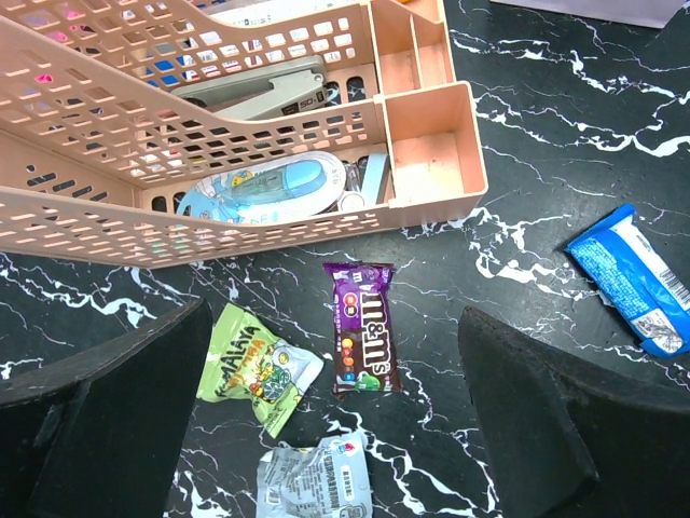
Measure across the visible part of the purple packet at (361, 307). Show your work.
Physical size ≈ 10.9 cm
Opposite edges: (358, 263), (367, 390)
Size in pixels = √((367 − 358)² + (390 − 263)²) = 127 px
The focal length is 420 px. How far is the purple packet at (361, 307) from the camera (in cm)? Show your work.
Depth = focal length × physical size ÷ size in pixels = 420 × 10.9 ÷ 127 = 36.0 cm
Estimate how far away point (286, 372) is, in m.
0.378
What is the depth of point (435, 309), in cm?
37.5
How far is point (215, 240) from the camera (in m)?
0.339
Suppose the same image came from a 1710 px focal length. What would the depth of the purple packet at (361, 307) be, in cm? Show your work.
Depth = focal length × physical size ÷ size in pixels = 1710 × 10.9 ÷ 127 = 146.8 cm
